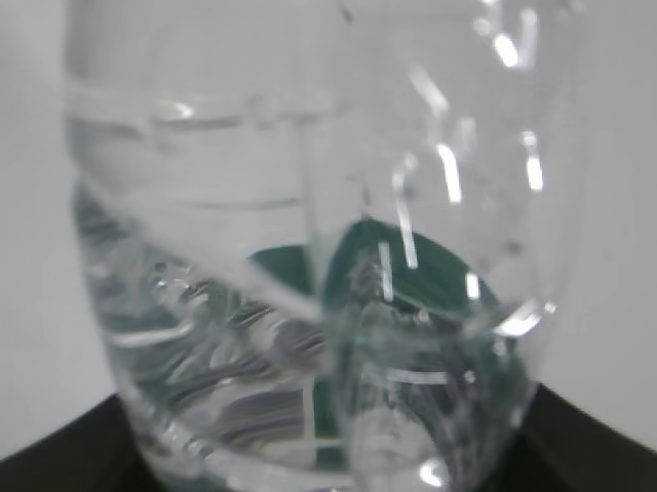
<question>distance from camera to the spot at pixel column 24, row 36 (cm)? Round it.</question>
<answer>Around 28 centimeters.</answer>
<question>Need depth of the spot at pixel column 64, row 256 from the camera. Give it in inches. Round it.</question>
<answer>Around 11 inches.</answer>
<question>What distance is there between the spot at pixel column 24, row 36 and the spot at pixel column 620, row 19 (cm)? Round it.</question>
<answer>Around 34 centimeters.</answer>
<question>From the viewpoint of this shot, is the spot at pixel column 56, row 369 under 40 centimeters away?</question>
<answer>Yep.</answer>
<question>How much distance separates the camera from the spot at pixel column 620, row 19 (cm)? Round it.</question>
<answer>Around 30 centimeters.</answer>
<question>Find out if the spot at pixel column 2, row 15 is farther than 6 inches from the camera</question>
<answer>Yep.</answer>
